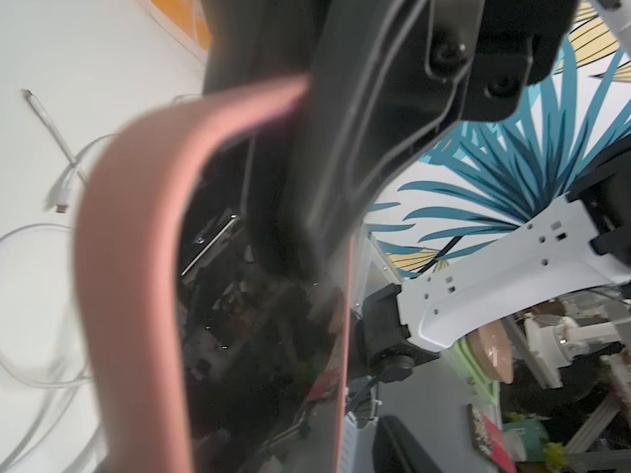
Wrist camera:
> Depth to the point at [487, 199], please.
73.8 centimeters
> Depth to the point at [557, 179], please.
69.0 centimeters
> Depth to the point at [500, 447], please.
91.1 centimeters
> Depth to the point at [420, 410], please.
71.4 centimeters
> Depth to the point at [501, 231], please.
76.8 centimeters
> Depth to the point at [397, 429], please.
9.2 centimeters
